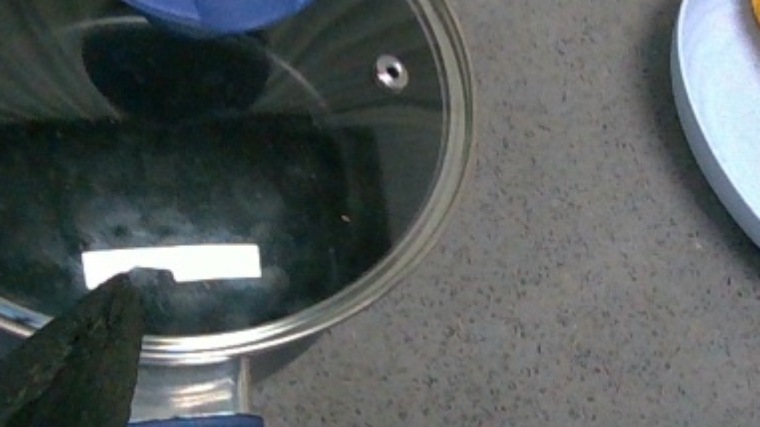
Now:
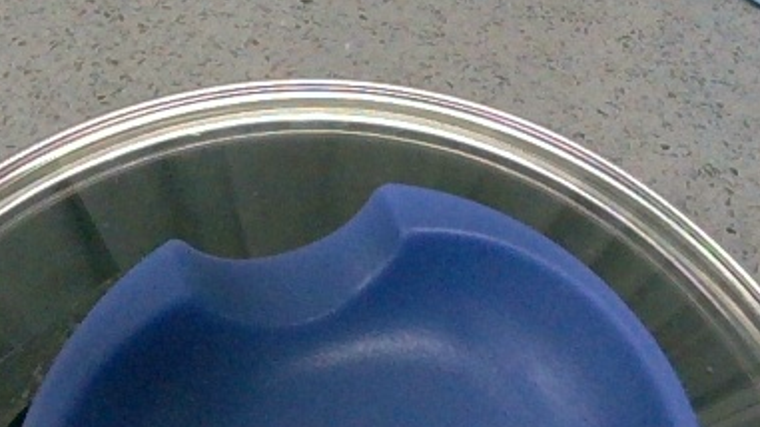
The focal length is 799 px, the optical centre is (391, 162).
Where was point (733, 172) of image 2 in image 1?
out of view
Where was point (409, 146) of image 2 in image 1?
out of view
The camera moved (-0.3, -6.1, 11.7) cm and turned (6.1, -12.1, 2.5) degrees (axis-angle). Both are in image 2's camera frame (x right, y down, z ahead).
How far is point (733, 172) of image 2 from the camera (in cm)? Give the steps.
Match in image 1: out of view, so can't triangulate
Depth by eye ≈ 27.1 cm
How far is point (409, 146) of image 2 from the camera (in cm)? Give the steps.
Match in image 1: out of view, so can't triangulate
Depth by eye ≈ 15.1 cm
